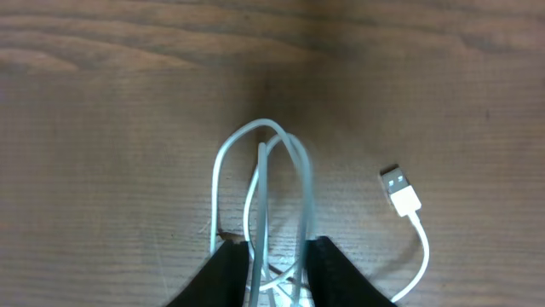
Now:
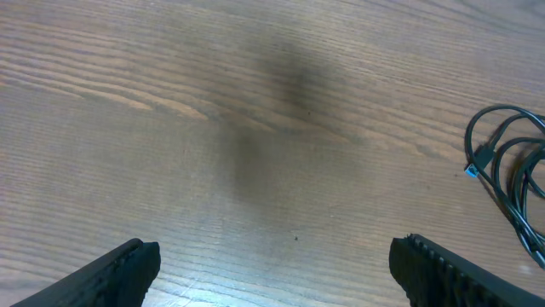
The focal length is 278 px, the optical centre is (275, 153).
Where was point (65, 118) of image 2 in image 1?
out of view
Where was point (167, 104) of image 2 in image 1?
[7, 56]
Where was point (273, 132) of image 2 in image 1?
[190, 68]
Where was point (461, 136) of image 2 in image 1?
out of view
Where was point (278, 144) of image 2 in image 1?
[201, 88]
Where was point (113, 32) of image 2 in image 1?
out of view
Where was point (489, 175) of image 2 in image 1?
out of view
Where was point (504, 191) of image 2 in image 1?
out of view
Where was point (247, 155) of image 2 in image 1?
[154, 118]
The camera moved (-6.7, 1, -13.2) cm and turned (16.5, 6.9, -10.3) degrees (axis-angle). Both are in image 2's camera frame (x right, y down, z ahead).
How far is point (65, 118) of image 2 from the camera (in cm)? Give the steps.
Match in image 1: out of view, so can't triangulate
Estimated depth ≈ 28.9 cm
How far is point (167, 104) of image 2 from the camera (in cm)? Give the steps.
Match in image 1: (7, 56)
Lens distortion: small
Corrected for the turn = (7, 56) rotated by (-16.5, -6.9, 10.3) degrees = (-22, 83)
Disparity in x = -22 − 167 = -189 px
Pixels from centre = -22 − 275 = -297 px
Depth = (focal length × move right − pixels from centre × move ahead) / disparity = (278 × (-6.7) − (-297) × (-13.2)) / (-189) = (-1862.6 − 3920.4) / (-189) = -5783 / (-189) = 30.6 cm
